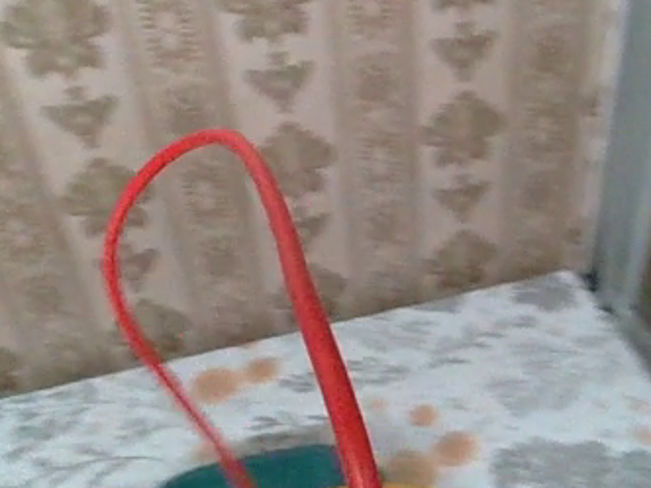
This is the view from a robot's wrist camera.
Q: I want to know how far the surface at (483,302) is from the surface at (100,146). Use a full sentence.
A: The direct distance between the surface at (483,302) and the surface at (100,146) works out to 35.1 centimeters.
Q: How much distance separates the camera from the surface at (181,281)? Use a full sentence.
A: The distance between the lens and the surface at (181,281) is 64.2 centimeters.
Q: Let me know the depth of the surface at (338,283). Use a full sentence.
A: The surface at (338,283) appears at a camera distance of 68.1 centimeters.
Q: From where this photo was taken, how far away is the surface at (485,110)? Use a full sentence.
A: The surface at (485,110) lies at roughly 61.0 centimeters from the camera.
Q: I want to know how far the surface at (100,146) is from the camera. Use a full sentence.
A: The distance from the camera to the surface at (100,146) is 55.8 centimeters.
Q: what depth is the surface at (102,304) at
Use a full sentence.
A: The depth of the surface at (102,304) is 63.9 centimeters.
Q: What's the camera's distance to the surface at (483,302)? Use a full sentence.
A: The camera sees the surface at (483,302) at a depth of 68.3 centimeters.
